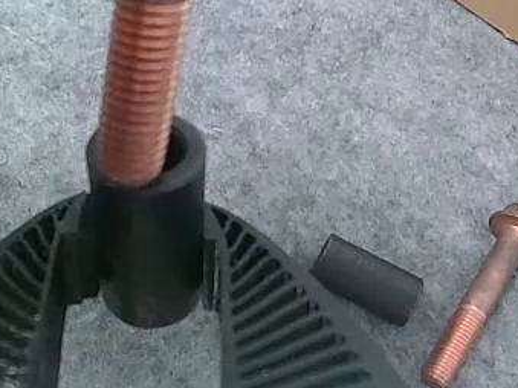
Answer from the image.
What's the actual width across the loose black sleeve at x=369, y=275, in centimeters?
1.7 centimeters

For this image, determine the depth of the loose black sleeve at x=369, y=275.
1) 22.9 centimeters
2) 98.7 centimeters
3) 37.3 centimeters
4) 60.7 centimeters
1) 22.9 centimeters

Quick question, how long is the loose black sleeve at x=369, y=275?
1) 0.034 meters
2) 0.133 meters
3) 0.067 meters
1) 0.034 meters

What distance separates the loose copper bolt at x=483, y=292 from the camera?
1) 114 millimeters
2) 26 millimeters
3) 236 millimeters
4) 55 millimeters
3) 236 millimeters

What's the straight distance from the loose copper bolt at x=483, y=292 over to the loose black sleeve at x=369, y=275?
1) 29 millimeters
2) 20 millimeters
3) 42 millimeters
3) 42 millimeters

